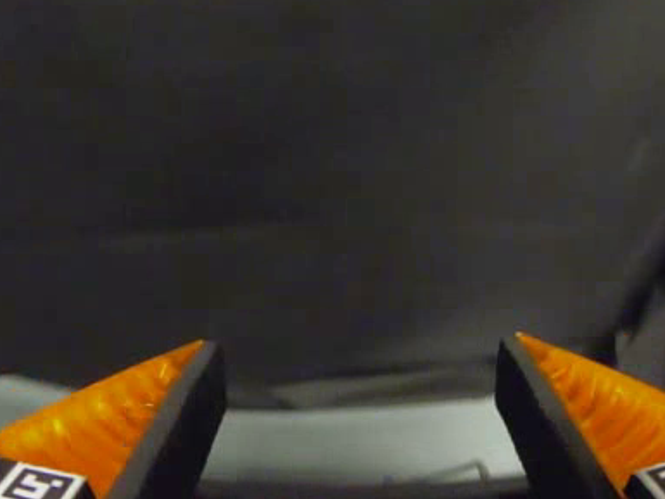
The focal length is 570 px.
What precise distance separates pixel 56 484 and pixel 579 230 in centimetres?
70.8

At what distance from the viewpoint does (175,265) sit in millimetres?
701

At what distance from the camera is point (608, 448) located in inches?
3.97

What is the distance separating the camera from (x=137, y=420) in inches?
4.70

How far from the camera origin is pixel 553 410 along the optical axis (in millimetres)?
119

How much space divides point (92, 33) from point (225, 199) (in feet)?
0.84

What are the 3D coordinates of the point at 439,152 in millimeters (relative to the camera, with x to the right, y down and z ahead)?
(114, -116, 588)

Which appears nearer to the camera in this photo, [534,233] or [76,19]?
[76,19]

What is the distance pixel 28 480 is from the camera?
0.267 feet

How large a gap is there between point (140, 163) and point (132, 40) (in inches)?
6.35

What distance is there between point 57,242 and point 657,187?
2.520ft

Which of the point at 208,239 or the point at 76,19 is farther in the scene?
the point at 208,239

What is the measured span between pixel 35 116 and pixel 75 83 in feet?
0.23

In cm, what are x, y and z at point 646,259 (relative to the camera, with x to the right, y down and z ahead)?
(45.0, 3.9, 73.7)

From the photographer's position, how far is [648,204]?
66.1 centimetres

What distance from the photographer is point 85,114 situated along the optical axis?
21.08 inches

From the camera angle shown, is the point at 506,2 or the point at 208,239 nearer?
the point at 506,2

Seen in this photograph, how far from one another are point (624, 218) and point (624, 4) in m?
0.34

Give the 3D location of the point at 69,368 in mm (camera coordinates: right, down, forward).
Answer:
(-437, 253, 876)

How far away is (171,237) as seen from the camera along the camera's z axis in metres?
0.67

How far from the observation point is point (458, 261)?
0.71 meters
